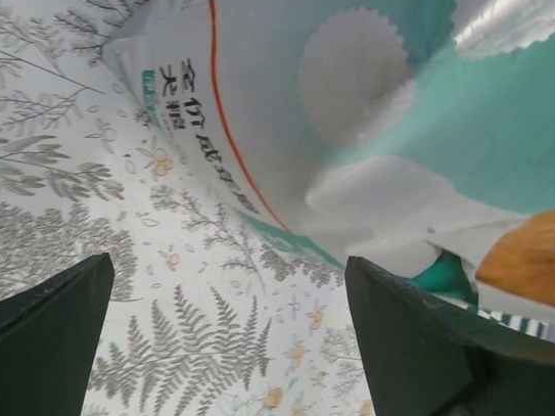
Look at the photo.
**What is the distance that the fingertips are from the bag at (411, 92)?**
7.9 centimetres.

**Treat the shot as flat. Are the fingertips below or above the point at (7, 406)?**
Above.

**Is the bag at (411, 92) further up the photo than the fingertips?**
Yes.

